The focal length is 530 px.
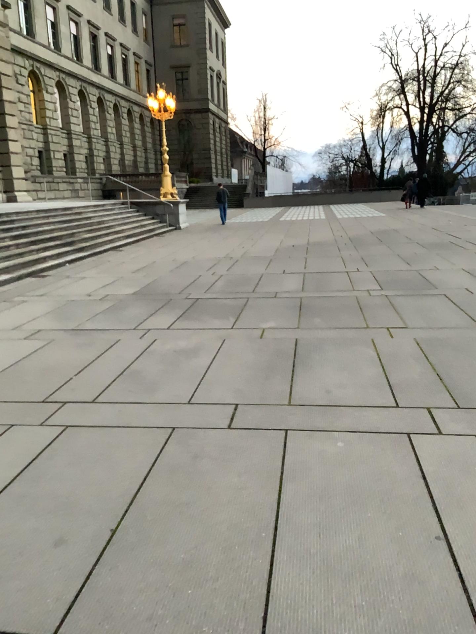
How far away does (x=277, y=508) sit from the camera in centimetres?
256

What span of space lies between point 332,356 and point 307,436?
159 centimetres

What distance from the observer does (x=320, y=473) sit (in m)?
2.86

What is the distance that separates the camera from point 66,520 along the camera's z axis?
8.36ft

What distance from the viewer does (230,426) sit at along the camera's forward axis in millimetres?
3490

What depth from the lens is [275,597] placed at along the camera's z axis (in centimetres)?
202

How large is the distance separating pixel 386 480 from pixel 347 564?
0.70m

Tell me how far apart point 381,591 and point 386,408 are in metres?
1.74

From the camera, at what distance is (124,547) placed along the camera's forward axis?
2.33m

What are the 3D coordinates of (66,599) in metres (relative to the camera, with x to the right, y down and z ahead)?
(-0.66, 1.12, 2.05)

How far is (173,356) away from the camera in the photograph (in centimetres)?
498

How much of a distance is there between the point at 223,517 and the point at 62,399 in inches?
80.4

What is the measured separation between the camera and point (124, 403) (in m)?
3.93

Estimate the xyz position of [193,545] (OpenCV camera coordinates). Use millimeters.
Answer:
(-191, 1032, 2324)

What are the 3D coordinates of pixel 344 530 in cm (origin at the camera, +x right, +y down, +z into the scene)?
(48, 99, 238)

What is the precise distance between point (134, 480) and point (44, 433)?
37.4 inches

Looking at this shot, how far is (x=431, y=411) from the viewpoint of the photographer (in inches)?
140
